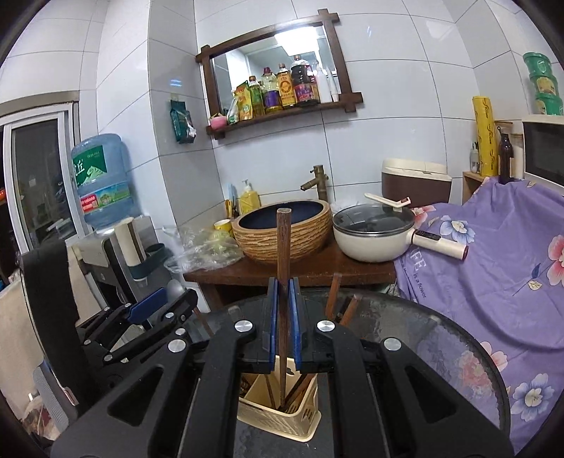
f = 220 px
Relative to the camera, is point [319, 143] nearer than point [165, 196]? -> no
is point [330, 265] behind point [244, 56] depth-wise -> no
Check which of point [226, 342] and point [114, 177] is farther from the camera. -> point [114, 177]
What is the depth value of point [456, 163] (cm)? -> 76.8
I need the actual distance from point [165, 196] to point [244, 56], not the on-screen one. Give it in cm. -> 82.0
Report the point-to-point distance between point [114, 177] and point [330, 265]. Give it in cm. -> 90.2
I need the actual distance from point [226, 342] to point [319, 143], not the on-screen one. Give it in cm. -> 98.9
